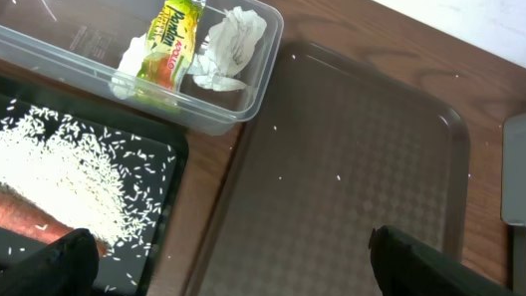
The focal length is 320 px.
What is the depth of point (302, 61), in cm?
43.8
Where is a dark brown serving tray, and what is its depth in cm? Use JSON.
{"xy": [350, 165], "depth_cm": 40.7}
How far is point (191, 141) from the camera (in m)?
0.376
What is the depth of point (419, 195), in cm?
41.5
